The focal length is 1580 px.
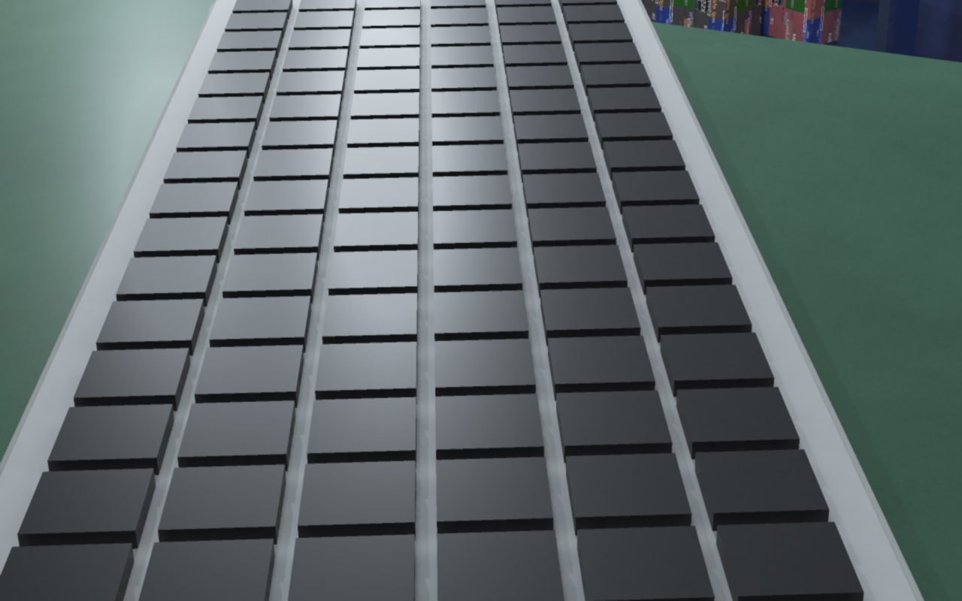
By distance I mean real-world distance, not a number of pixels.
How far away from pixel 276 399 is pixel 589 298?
0.200ft

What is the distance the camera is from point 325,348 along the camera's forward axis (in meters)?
0.263

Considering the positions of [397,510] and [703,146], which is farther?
[703,146]

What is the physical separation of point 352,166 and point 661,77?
3.97 inches

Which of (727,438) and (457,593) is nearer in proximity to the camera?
(457,593)

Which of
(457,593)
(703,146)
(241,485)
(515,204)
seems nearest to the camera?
(457,593)

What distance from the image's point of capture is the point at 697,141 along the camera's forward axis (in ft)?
1.178

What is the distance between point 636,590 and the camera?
0.201 metres

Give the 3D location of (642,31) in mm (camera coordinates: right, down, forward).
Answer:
(45, -75, 439)

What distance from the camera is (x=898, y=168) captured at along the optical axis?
0.380m

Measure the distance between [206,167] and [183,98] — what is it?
58 millimetres

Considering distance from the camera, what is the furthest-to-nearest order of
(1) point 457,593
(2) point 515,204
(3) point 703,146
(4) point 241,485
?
1. (3) point 703,146
2. (2) point 515,204
3. (4) point 241,485
4. (1) point 457,593

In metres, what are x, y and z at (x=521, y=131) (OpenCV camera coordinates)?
(0.009, -0.038, 0.358)

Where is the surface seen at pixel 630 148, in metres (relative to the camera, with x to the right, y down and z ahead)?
(0.033, -0.033, 0.347)

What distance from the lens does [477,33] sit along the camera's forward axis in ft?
1.410

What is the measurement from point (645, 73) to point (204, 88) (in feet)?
0.360

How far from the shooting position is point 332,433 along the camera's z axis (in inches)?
9.36

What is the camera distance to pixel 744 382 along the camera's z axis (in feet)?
0.826

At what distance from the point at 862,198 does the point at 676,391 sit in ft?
0.429

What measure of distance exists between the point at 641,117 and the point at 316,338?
12.3 cm

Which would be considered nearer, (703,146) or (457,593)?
(457,593)

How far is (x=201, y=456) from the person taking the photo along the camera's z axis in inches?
9.15

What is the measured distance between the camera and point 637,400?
0.805 ft
